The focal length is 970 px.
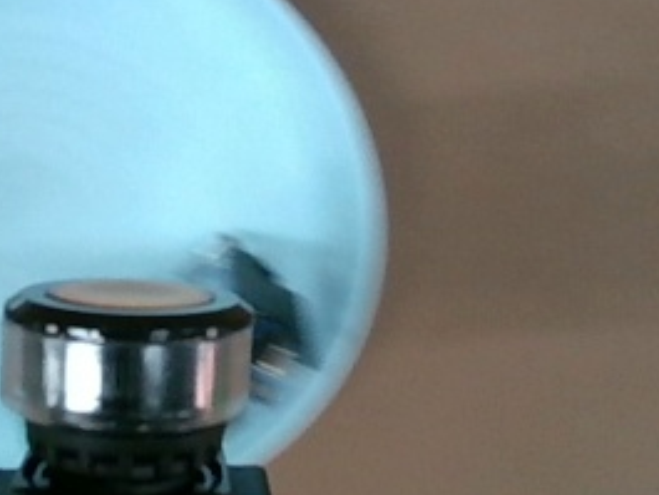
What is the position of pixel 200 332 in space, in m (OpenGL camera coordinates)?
(-0.018, -0.011, -0.131)

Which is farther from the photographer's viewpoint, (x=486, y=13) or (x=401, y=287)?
(x=401, y=287)

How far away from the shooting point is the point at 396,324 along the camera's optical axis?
0.936 feet

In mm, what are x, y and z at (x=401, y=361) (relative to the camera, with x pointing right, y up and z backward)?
(20, -33, -291)

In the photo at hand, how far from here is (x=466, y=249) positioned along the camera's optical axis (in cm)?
27.6

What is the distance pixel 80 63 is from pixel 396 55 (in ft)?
0.266

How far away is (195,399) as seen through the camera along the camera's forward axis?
0.429 ft

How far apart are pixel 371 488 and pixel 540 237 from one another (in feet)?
0.317

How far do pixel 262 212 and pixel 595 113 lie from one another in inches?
3.57

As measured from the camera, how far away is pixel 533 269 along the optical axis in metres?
0.281

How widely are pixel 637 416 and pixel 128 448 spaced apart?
0.216 m

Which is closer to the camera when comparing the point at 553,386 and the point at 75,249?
the point at 75,249

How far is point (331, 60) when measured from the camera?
9.75 inches

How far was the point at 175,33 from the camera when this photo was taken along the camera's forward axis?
0.778 ft

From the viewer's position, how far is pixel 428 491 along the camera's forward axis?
1.030 ft

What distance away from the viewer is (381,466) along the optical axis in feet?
1.012

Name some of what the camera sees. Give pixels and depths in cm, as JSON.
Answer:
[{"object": "orange switch", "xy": [125, 414], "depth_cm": 12.6}]

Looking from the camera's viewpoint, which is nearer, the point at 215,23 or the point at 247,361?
the point at 247,361
